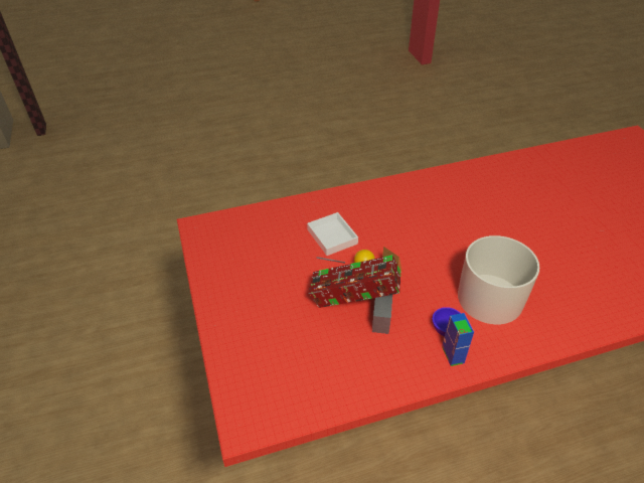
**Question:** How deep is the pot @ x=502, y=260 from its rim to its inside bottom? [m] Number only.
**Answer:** 0.103

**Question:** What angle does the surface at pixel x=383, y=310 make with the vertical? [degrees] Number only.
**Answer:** 90

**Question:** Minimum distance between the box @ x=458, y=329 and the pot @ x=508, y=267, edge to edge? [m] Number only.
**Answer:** 0.073

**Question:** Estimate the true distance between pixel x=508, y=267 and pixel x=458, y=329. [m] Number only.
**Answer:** 0.242

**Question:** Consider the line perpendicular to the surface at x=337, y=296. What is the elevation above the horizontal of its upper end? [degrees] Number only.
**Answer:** 0

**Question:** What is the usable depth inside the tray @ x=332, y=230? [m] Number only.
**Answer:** 0.017

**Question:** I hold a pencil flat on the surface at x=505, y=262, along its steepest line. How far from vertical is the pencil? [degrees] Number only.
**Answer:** 1

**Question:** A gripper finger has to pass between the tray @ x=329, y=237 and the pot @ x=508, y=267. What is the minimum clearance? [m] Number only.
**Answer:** 0.229

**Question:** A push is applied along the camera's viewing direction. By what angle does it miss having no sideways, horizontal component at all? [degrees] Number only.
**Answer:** 45

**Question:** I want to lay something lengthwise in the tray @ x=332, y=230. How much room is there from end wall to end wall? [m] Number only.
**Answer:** 0.083

